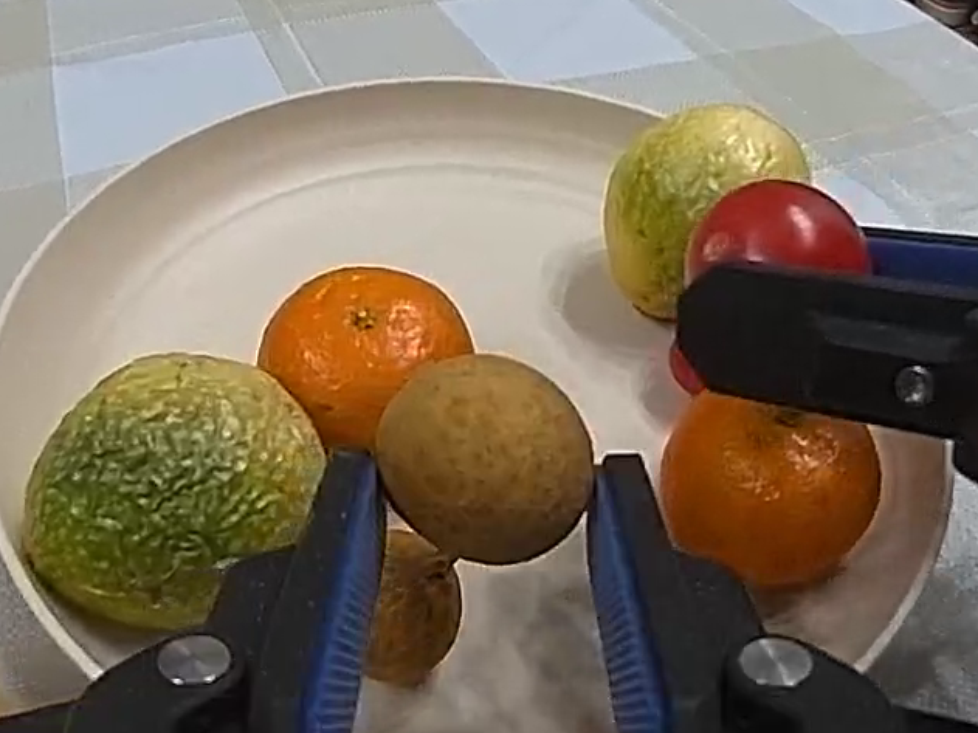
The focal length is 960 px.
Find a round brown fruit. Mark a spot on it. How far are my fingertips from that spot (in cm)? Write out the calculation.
Where the fingertips would meet: at (481, 483), depth ≈ 13.1 cm
Round brown fruit: at (487, 459), depth ≈ 13.1 cm
Forward = object depth - fingertip depth = 13.1 - 13.1 = 0.0 cm
Right of the fingertips ≈ 0.1 cm
Down from the fingertips ≈ -0.3 cm
Distance = √(forward² + right² + down²) = √(0.0² + 0.1² + (-0.3)²) = 0.3 cm
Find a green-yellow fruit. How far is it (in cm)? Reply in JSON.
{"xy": [185, 465], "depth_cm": 16.0}
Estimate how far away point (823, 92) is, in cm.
39.9
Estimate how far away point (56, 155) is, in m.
0.33
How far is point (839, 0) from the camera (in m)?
0.48
